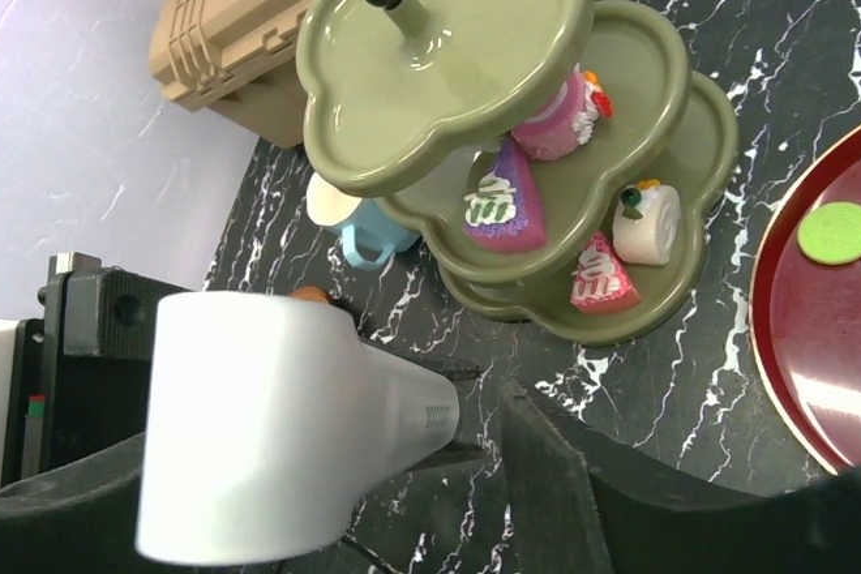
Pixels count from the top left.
**Question:** Along the approach vector, what's the offset from the TCP to the round red tray located at x=857, y=325, in mm?
**Answer:** 147

**Question:** How far does the TCP still need to travel forward to reach the level of the pink cake slice located at x=603, y=292, in mm?
**Answer:** 213

**Question:** How big is the sideways gap from the hand to the pink cake slice located at x=603, y=292, and which way, in mm?
**Answer:** right: 160

**Question:** Side offset from my fingertips to the round red tray located at x=857, y=325, in mm?
**Answer:** right: 305

